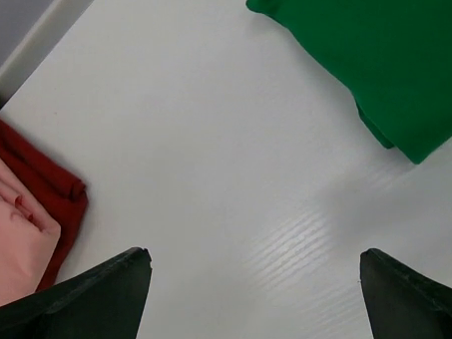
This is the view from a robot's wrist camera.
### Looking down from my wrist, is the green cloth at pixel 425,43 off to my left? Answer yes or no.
No.

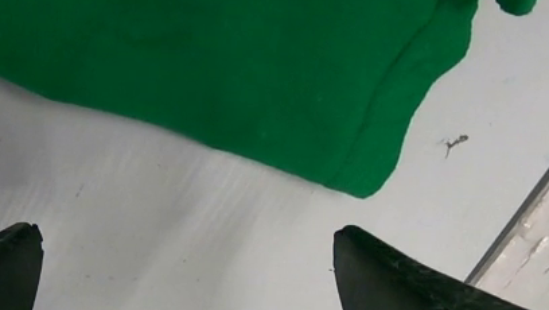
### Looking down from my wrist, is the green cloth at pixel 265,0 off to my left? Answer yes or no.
No.

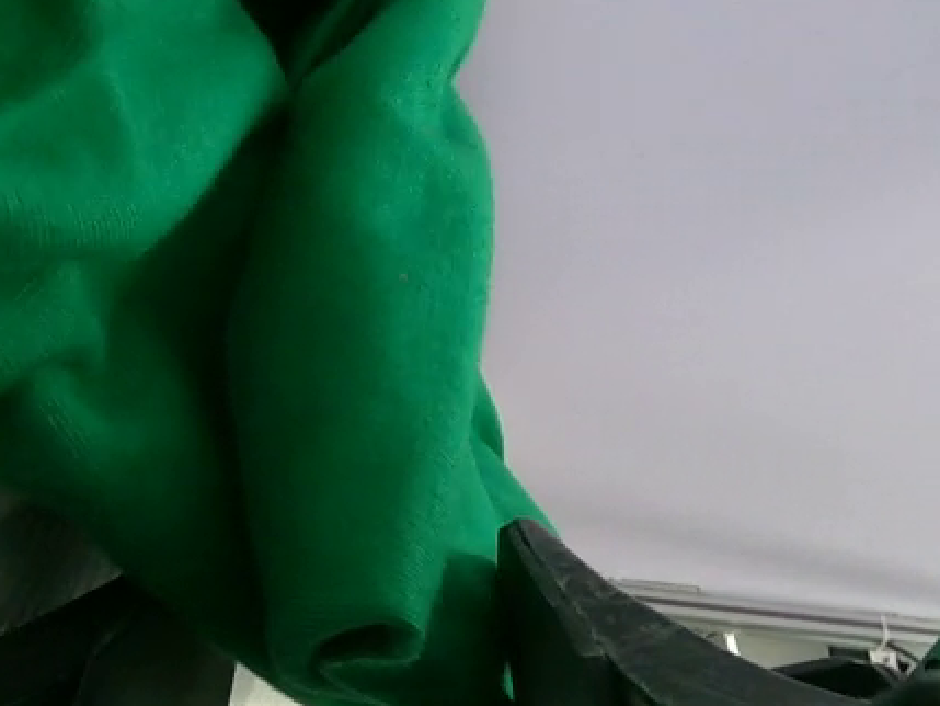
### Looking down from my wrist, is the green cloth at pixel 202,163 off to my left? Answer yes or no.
Yes.

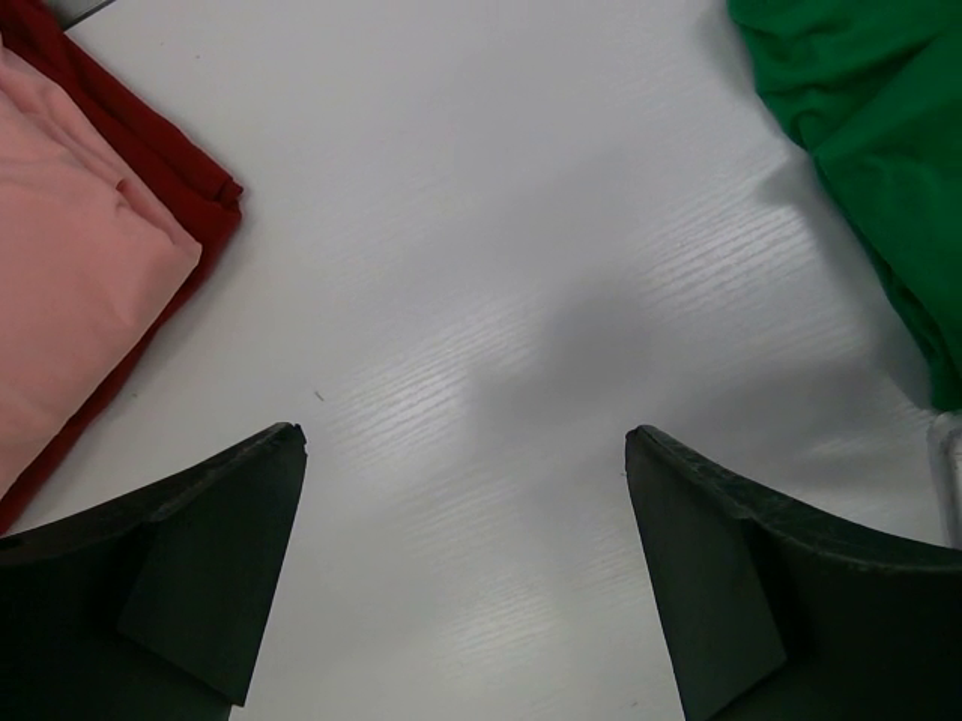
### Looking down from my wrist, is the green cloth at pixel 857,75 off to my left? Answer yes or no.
No.

